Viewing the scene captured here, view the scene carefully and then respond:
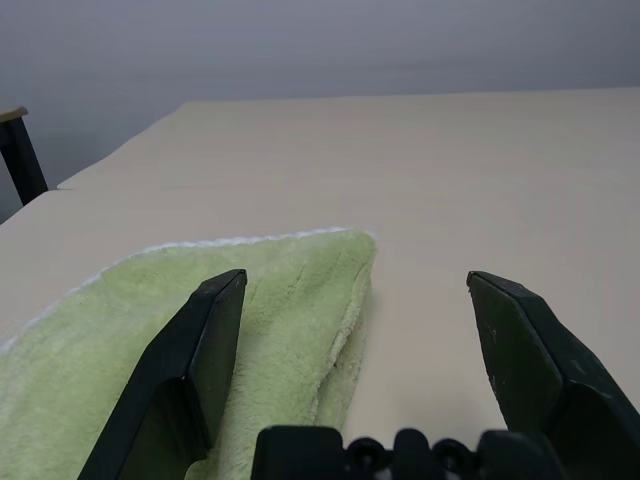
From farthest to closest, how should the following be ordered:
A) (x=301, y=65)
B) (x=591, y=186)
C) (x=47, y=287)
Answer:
(x=301, y=65) → (x=591, y=186) → (x=47, y=287)

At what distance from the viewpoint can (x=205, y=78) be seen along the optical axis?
3.580 feet

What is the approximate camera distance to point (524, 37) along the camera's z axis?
3.009 ft

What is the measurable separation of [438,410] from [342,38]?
999 mm

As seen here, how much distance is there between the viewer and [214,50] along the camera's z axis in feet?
3.44

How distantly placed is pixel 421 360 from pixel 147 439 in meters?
0.16

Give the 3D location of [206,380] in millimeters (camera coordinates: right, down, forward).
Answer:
(-24, 29, 84)

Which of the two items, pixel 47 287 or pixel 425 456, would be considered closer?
pixel 425 456

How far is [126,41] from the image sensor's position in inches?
42.57

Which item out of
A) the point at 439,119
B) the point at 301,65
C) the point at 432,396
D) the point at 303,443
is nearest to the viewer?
the point at 303,443

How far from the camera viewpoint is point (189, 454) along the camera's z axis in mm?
82

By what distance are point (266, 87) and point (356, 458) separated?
1.12 meters

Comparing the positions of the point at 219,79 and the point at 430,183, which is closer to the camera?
the point at 430,183

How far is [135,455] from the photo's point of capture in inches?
2.48

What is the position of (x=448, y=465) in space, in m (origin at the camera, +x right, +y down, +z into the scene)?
(0.020, 0.035, 0.062)

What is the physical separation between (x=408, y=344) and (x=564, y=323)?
9.0 cm

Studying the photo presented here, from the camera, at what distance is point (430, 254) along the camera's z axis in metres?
0.29

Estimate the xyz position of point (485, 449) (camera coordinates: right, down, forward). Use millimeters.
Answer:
(26, 32, 60)

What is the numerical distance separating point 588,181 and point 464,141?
0.18 metres

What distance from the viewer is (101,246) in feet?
1.05

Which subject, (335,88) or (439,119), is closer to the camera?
(439,119)

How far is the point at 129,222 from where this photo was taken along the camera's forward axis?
0.36m

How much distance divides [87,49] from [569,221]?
1292mm
